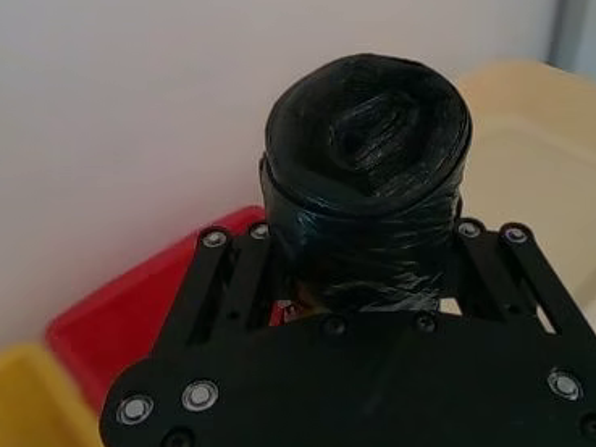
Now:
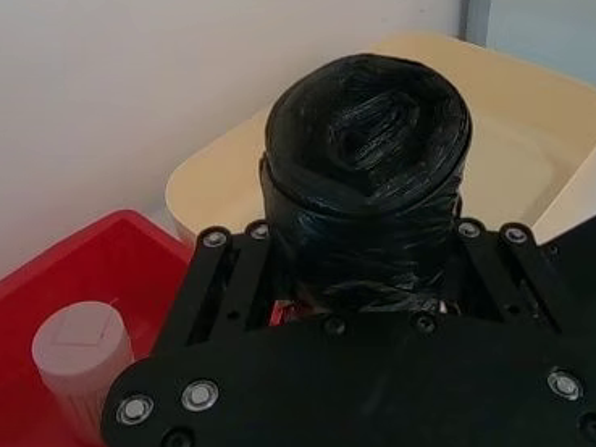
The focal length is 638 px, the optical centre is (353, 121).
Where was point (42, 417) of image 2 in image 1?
hidden
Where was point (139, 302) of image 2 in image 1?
hidden
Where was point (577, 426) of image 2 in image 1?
on the gripper
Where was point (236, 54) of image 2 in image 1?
hidden
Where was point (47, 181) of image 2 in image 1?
[188, 175]
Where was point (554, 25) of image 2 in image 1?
out of view
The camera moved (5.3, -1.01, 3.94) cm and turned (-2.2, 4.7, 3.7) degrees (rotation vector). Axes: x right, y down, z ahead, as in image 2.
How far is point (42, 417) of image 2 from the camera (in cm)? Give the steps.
Match in image 1: hidden, so can't triangulate
Depth ≈ 41.9 cm
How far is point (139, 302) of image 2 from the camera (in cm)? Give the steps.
Match in image 1: hidden, so can't triangulate
Depth ≈ 48.4 cm
